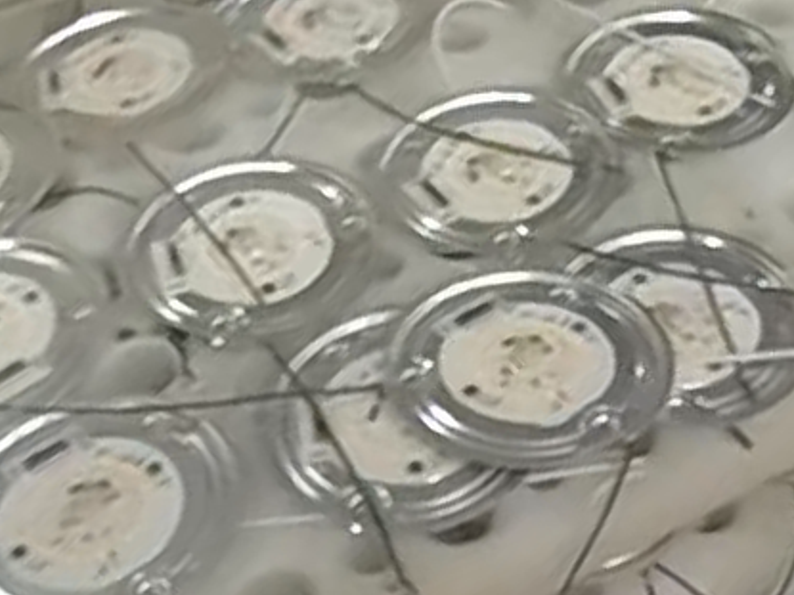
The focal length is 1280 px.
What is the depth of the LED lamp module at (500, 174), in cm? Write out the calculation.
Edge pixels: (377, 172), (622, 172)
Actual size ≈ 10.6 cm
Size in pixels = 622 - 377 = 245 px
Distance from the camera = focal length * actual size / size in pixels = 1280 * 10.6 / 245 = 55.4 cm
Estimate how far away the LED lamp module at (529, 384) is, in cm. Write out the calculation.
Edge pixels: (387, 371), (673, 371)
Actual size ≈ 10.9 cm
Size in pixels = 673 - 387 = 286 px
Distance from the camera = focal length * actual size / size in pixels = 1280 * 10.9 / 286 = 48.8 cm
